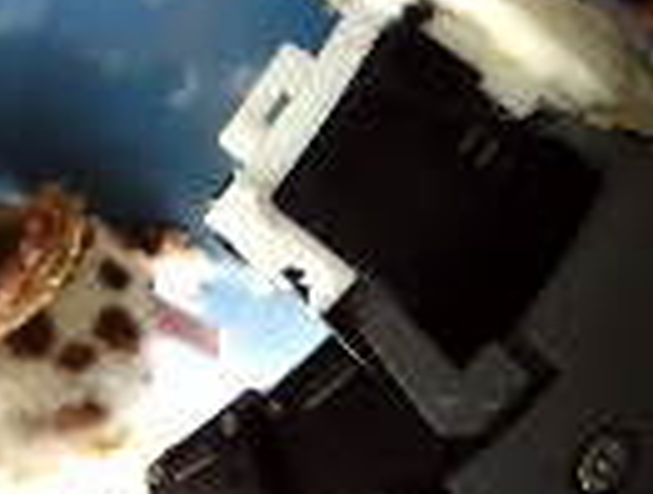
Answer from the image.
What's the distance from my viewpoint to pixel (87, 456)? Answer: 0.076 m
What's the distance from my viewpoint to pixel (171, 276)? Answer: 0.124 m
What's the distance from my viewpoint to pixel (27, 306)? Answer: 0.057 m
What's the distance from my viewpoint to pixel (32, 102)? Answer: 0.080 m
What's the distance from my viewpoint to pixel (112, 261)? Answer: 0.091 m
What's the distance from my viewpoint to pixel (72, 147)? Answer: 0.092 m
